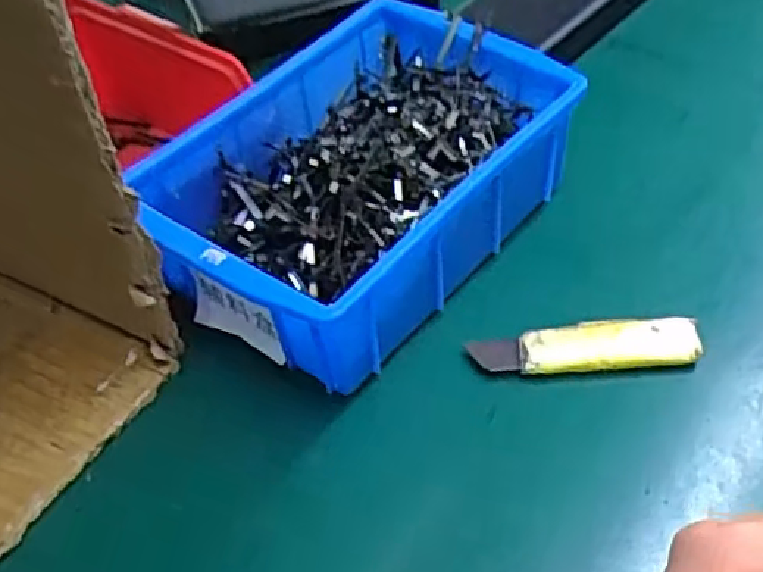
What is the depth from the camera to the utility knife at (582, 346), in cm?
39.7
